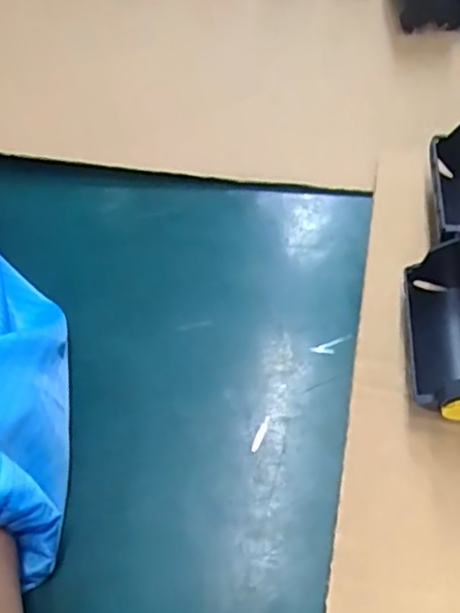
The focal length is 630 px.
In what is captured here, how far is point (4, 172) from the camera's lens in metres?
0.401

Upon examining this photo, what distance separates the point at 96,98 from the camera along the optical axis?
1.677 feet

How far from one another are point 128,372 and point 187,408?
0.039m

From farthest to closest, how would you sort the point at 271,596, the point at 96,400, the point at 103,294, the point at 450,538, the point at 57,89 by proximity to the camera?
the point at 57,89 → the point at 103,294 → the point at 96,400 → the point at 271,596 → the point at 450,538

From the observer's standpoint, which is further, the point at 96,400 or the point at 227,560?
the point at 96,400

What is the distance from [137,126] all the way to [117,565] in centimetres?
37.8

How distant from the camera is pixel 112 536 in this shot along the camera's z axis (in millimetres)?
301

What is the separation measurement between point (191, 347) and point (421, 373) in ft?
0.452

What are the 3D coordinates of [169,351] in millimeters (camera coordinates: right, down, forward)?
(-32, 25, 347)

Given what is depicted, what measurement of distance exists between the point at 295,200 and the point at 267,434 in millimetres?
145

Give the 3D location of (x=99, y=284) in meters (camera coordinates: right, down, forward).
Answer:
(-0.078, -0.013, 0.389)

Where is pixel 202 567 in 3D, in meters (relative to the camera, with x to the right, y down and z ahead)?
(-0.012, 0.121, 0.292)

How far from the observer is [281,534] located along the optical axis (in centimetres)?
29.3

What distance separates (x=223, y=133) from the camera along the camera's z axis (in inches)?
22.99

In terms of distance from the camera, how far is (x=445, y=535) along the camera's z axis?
0.777 feet

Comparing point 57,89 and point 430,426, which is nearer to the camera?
point 430,426

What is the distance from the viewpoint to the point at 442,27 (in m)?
0.432

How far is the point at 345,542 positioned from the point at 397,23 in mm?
355

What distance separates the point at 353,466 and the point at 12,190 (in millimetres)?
280

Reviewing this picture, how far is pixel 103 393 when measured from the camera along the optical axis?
0.337m

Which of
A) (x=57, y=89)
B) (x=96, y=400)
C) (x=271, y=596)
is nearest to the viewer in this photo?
(x=271, y=596)

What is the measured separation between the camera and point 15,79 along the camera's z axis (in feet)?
1.492

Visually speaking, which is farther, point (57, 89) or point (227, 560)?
point (57, 89)
